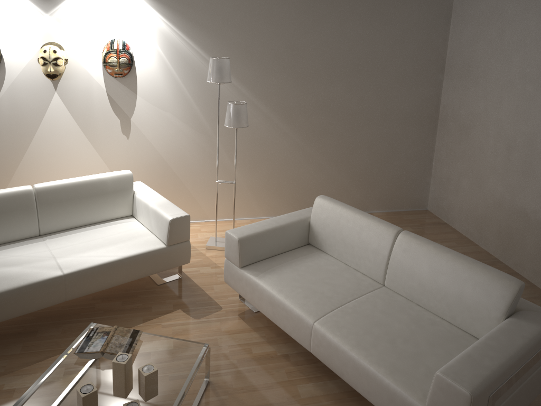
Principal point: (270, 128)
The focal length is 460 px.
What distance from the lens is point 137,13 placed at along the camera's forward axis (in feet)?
13.3

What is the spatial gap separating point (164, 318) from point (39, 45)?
2.48 metres

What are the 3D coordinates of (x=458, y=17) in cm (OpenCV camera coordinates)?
(189, -112, 464)

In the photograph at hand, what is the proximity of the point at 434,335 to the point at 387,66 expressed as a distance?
9.50 feet

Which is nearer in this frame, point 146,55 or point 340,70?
point 146,55

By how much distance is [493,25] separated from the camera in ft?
13.7

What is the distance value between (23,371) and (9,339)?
340 mm

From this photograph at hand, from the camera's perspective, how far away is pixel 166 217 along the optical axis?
10.9ft

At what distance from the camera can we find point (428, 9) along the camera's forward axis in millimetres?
4683

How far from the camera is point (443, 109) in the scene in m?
4.91

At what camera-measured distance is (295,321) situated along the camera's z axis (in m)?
2.61

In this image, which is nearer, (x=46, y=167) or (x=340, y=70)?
(x=46, y=167)

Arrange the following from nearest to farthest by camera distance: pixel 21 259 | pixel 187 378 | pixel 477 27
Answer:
pixel 187 378 → pixel 21 259 → pixel 477 27

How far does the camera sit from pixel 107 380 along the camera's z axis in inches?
87.0

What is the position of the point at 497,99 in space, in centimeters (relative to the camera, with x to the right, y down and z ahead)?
(203, -26, 412)

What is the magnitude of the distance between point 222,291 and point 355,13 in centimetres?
282

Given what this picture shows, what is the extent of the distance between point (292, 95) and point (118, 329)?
2.70 meters

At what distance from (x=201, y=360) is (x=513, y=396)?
1484 millimetres

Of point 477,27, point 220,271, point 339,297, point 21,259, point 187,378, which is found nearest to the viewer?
point 187,378

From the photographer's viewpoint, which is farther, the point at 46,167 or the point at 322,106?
the point at 322,106

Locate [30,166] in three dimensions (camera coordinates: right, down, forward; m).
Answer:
(-2.14, 0.33, 4.13)

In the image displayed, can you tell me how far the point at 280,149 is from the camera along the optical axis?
183 inches

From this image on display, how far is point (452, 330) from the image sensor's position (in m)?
2.47
